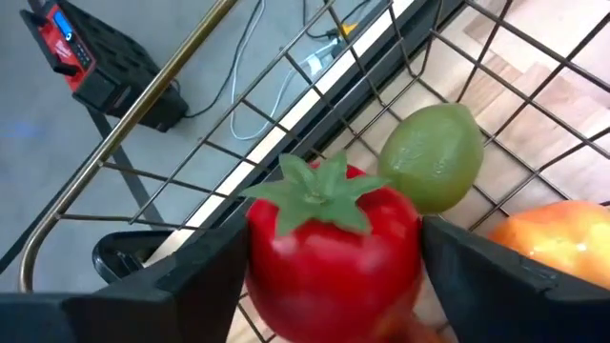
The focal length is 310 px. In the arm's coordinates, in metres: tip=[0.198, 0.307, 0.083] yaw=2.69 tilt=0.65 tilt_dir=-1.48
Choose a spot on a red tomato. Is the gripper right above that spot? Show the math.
Red tomato: pixel (334, 257)
Where the gripper would land: (336, 228)
Gap right in the picture ≈ 0.005 m
Gap up in the picture ≈ -0.009 m
Picture right, in the arm's axes = (cos(yaw), sin(yaw)) = (cos(2.69), sin(2.69)) = (-0.900, 0.436)
Picture up, in the arm's axes = (-sin(yaw), cos(yaw)) = (-0.436, -0.900)
Move = gap right × picture right + gap up × picture up = 0.005 × (-0.900, 0.436) + (-0.009) × (-0.436, -0.900) = (-0.001, 0.010) m
New position = tip + move = (0.198, 0.307) + (-0.001, 0.010) = (0.197, 0.317) m
Length of the move = √((-0.001)² + 0.010²) = 0.010 m
Lined up (within 0.02 m)? 0.010 < 0.02, so yes
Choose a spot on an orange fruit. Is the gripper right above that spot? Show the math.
Orange fruit: pixel (562, 239)
Where the gripper would land: (336, 228)
Gap right in the picture ≈ 0.076 m
Gap up in the picture ≈ -0.004 m
Picture right, in the arm's axes = (cos(yaw), sin(yaw)) = (cos(2.69), sin(2.69)) = (-0.900, 0.436)
Picture up, in the arm's axes = (-sin(yaw), cos(yaw)) = (-0.436, -0.900)
Move = gap right × picture right + gap up × picture up = 0.076 × (-0.900, 0.436) + (-0.004) × (-0.436, -0.900) = (-0.067, 0.037) m
New position = tip + move = (0.198, 0.307) + (-0.067, 0.037) = (0.131, 0.344) m
Length of the move = √((-0.067)² + 0.037²) = 0.077 m
Lined up (within 0.02 m)? 0.077 ≥ 0.02, so no
